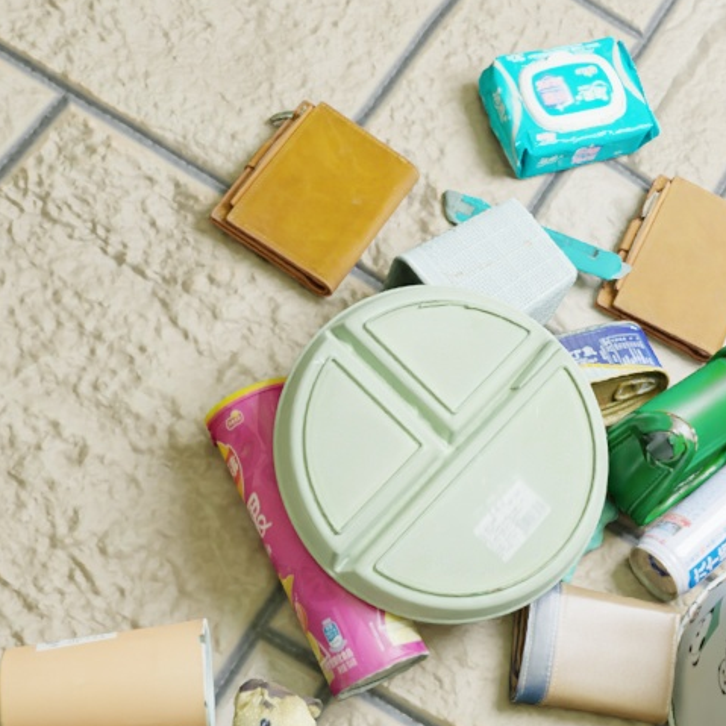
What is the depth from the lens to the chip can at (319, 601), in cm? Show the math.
Opposite edges: (239, 389), (384, 681)
True span parallel to the image plane ≈ 21.8 cm
Apparent span = sqrt((384 - 239)^2 + (681 - 389)^2) = 326 px
Focal length ≈ 1390 px
Distance = focal length * true span / apparent span = 1390 * 21.8 / 326 = 93.0 cm
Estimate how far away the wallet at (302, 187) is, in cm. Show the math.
Opposite edges: (363, 128), (264, 258)
True span parallel to the image plane ≈ 12.1 cm
Apparent span = sqrt((363 - 264)^2 + (258 - 128)^2) = 163 px
Distance = focal length * true span / apparent span = 1390 * 12.1 / 163 = 103.2 cm
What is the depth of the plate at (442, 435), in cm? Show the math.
Opposite edges: (440, 286), (440, 624)
True span parallel to the image plane ≈ 22.2 cm
Apparent span = 624 - 286 = 338 px
Distance = focal length * true span / apparent span = 1390 * 22.2 / 338 = 91.3 cm
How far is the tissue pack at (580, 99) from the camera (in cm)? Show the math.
Opposite edges: (489, 124), (643, 87)
True span parallel to the image plane ≈ 12.5 cm
Apparent span = sqrt((643 - 489)^2 + (124 - 87)^2) = 158 px
Distance = focal length * true span / apparent span = 1390 * 12.5 / 158 = 110.0 cm
